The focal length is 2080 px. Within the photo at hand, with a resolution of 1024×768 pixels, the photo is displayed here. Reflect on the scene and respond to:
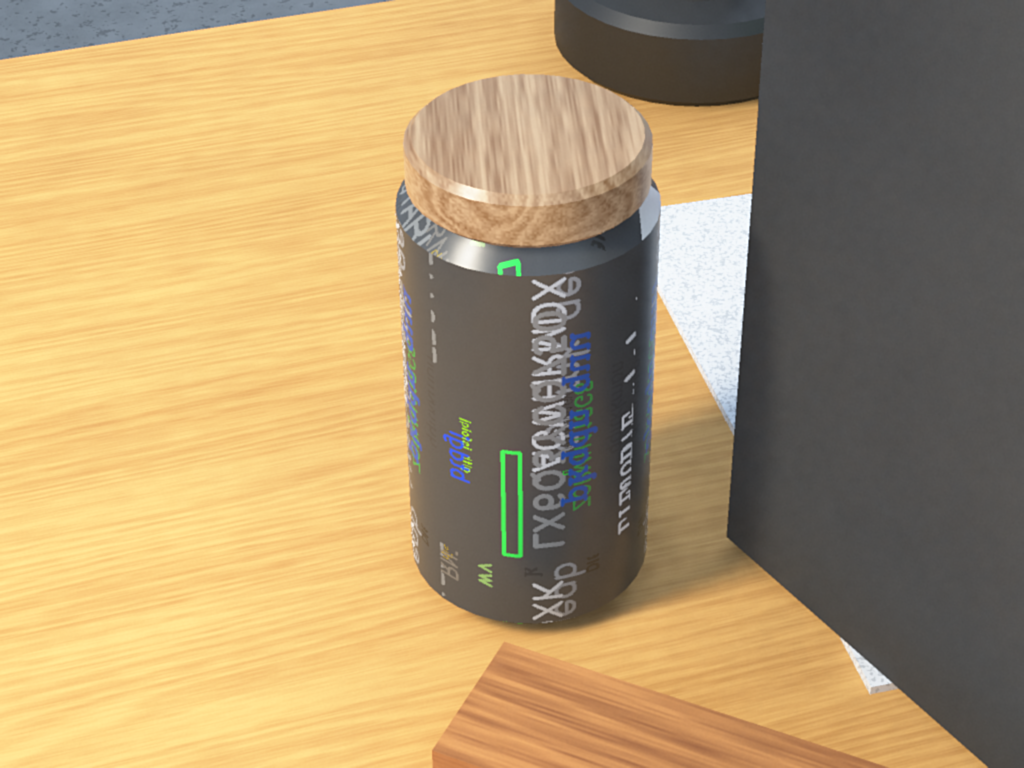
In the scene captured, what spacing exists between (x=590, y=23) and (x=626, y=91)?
29 millimetres

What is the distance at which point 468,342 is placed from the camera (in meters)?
0.513

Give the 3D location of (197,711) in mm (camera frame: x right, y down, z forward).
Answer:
(-83, 87, 550)

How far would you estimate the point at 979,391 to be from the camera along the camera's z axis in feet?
1.570

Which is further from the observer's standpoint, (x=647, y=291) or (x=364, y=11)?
(x=364, y=11)

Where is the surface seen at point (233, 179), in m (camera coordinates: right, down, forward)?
(-0.102, -0.075, 0.760)

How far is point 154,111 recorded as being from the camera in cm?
79.9

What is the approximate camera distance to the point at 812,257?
1.690ft

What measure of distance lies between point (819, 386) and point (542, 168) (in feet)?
0.313

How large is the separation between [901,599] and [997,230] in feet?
0.396

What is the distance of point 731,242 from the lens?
71.9cm

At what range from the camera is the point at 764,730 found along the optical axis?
1.663ft

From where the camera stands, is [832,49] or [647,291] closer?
[832,49]

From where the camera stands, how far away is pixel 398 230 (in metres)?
0.519

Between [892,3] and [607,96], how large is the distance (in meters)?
0.091

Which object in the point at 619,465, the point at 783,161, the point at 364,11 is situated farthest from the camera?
the point at 364,11

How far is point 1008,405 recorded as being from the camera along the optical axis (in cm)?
47.2
